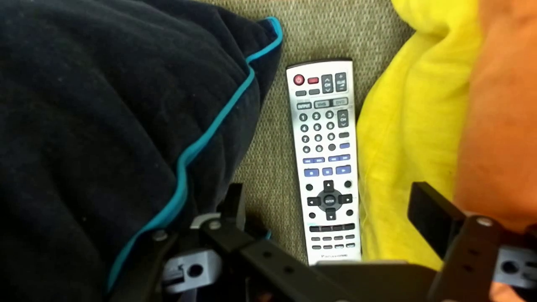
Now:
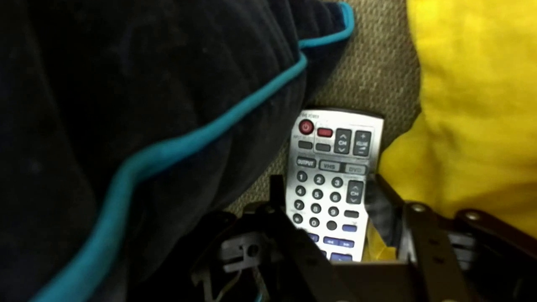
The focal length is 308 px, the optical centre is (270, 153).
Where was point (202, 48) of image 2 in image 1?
[193, 95]
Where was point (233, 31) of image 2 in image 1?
[205, 77]
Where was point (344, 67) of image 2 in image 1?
[285, 61]
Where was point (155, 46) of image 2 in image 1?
[174, 104]
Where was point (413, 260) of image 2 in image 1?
on the gripper
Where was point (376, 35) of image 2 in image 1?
[301, 34]
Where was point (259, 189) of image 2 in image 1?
[251, 161]
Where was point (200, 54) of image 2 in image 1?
[193, 98]
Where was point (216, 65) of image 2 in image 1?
[202, 100]
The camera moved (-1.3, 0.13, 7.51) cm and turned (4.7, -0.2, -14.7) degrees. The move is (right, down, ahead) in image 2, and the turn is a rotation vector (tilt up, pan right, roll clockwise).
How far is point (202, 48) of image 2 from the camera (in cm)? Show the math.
Same point in image 1: (193, 95)
Lens distortion: small
Without the rotation = (193, 95) rotated by (-4.7, 0.2, 14.7) degrees = (209, 103)
Shift in y = 103 - 48 = 55 px
Pixels from centre = 103 - 153 = -50 px
Depth = (focal length · move down - pixels from centre · move ahead) / shift = (308 · 0.13 - (-50) · 7.51) / 55 = (40.04 - (-375.5)) / 55 = 415.54 / 55 = 7.6 cm
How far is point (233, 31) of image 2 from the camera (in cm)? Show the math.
Same point in image 1: (205, 77)
Lens distortion: small
Without the rotation = (205, 77) rotated by (-4.7, 0.2, 14.7) degrees = (225, 90)
Shift in y = 90 - 31 = 59 px
Pixels from centre = 90 - 153 = -63 px
Depth = (focal length · move down - pixels from centre · move ahead) / shift = (308 · 0.13 - (-63) · 7.51) / 59 = (40.04 - (-473.13)) / 59 = 513.17 / 59 = 8.7 cm
